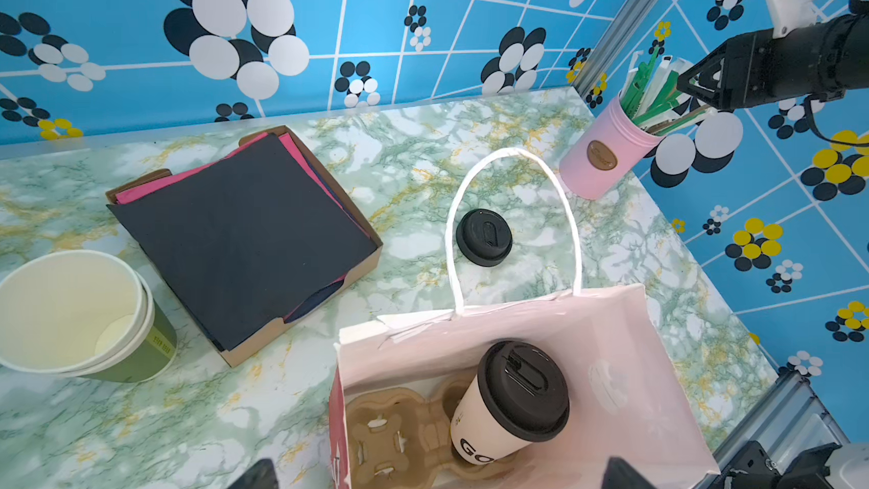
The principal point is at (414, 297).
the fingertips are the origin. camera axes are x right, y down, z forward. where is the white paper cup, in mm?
(51, 46, 164)
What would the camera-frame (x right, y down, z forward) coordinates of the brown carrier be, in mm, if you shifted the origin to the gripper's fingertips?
(-44, 108, 239)
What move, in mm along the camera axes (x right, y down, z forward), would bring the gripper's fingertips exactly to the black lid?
(70, 27, 170)
